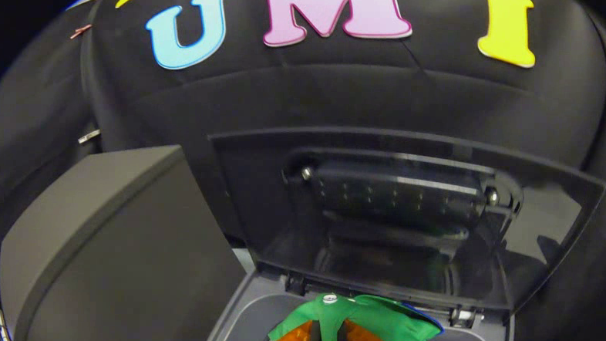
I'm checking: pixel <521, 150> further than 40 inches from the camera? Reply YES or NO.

NO.

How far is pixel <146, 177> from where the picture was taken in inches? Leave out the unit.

8.3

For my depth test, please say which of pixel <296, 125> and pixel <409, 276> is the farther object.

pixel <296, 125>

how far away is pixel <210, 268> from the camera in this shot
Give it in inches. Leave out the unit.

11.7

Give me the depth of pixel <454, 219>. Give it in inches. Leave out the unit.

7.0

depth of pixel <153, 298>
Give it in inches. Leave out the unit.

7.7

